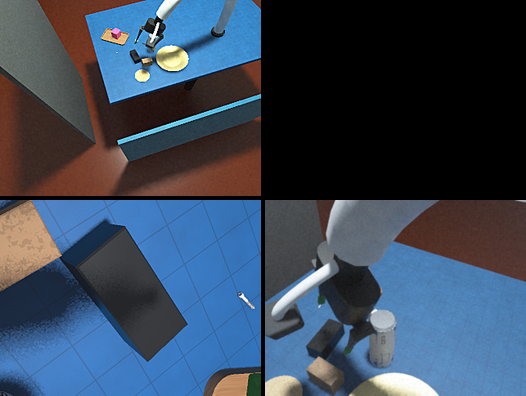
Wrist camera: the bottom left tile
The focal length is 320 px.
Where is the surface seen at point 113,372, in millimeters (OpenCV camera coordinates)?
(-14, 60, 258)

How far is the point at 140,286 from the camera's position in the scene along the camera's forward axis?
20.1 centimetres

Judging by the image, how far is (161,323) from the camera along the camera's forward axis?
0.708 feet

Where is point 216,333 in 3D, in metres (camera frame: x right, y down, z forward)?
(0.077, 0.032, 0.298)

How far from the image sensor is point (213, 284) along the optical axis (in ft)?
0.923

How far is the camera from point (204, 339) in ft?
0.961

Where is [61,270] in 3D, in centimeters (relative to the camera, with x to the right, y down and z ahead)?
(-4.8, -1.9, 21.5)

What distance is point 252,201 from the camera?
277 millimetres

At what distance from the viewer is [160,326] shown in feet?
0.709

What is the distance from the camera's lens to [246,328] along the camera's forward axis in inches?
12.36

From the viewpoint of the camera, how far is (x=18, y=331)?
0.698 ft

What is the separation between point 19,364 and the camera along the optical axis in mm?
220
